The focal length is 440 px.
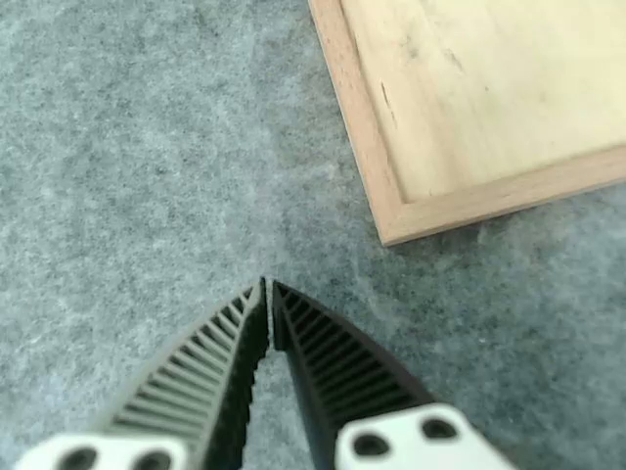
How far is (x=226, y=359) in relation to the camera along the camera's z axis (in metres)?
0.097

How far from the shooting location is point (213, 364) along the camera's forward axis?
3.74 inches

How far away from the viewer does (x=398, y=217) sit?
5.62 inches

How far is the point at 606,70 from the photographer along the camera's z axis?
152 mm

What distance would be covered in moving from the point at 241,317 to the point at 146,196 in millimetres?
78

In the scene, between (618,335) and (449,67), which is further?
(449,67)

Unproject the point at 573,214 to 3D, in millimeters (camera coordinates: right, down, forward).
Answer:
(86, -7, 145)

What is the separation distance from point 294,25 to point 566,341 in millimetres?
147

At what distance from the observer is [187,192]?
0.533ft

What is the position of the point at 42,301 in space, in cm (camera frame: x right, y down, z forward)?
(-9.7, 2.3, 16.1)

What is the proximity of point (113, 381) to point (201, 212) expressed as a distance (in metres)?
0.065

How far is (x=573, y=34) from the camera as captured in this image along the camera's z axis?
15.6cm

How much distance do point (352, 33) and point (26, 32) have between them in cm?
13.7

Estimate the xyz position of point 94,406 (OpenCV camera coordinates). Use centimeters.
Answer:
(-7.3, 5.8, 15.0)

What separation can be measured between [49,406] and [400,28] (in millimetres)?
183

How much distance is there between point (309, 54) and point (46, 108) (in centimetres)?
10.6

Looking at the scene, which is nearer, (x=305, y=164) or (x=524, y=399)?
(x=524, y=399)

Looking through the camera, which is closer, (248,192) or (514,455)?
(514,455)

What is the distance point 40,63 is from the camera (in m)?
0.181

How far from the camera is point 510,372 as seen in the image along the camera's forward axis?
0.138 m

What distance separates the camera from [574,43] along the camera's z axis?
156 mm
